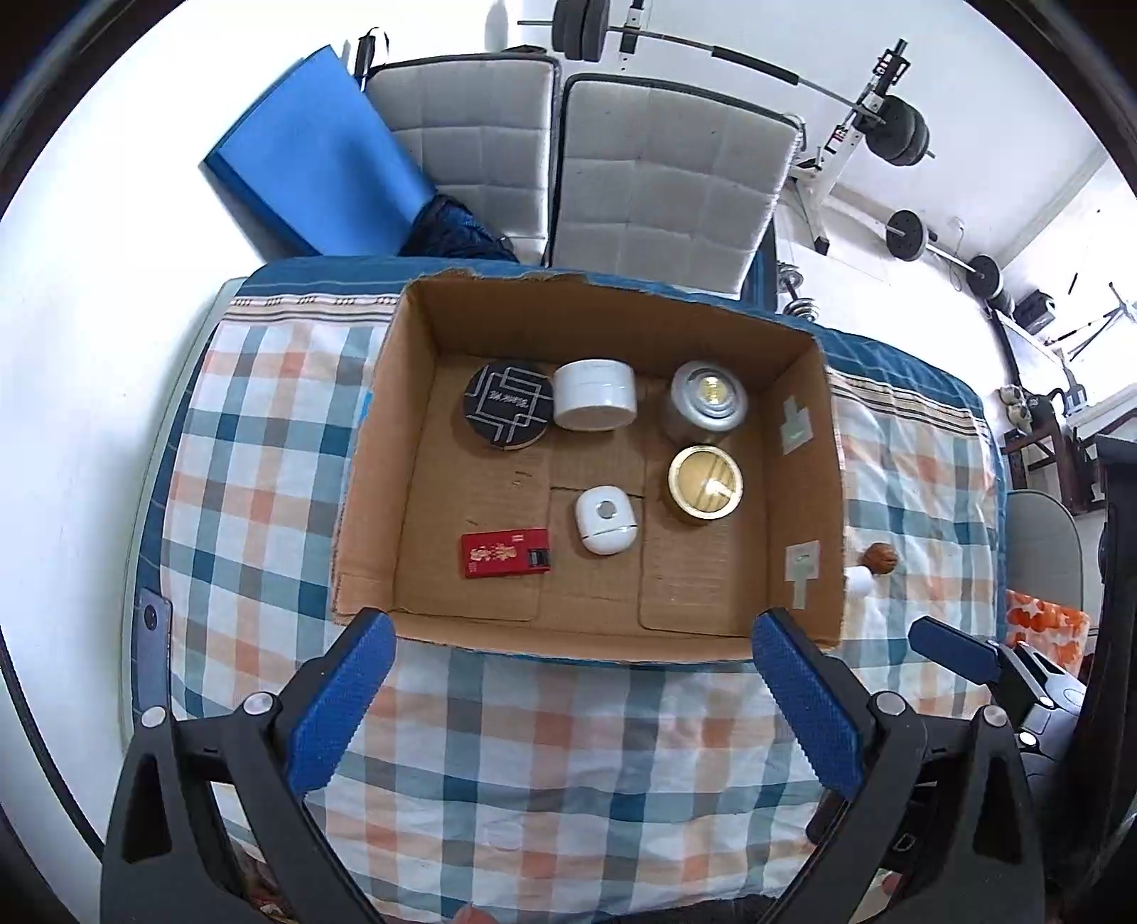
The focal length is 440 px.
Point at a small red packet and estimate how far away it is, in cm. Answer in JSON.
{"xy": [511, 550], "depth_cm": 33.1}
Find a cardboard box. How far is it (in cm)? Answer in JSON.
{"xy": [684, 595], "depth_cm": 34.5}
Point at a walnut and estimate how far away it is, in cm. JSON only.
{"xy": [882, 559], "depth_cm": 34.8}
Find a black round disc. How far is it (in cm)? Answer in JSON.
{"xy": [906, 235], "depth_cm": 141.4}
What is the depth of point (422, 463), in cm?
35.5
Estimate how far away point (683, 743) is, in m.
0.312
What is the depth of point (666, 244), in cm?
72.3
